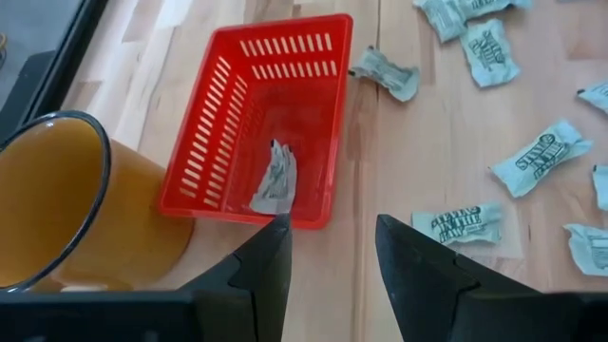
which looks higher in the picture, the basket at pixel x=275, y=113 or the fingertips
the basket at pixel x=275, y=113
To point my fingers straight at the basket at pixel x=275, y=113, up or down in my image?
up
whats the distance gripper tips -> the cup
223 mm
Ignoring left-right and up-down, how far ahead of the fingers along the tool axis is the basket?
167 mm
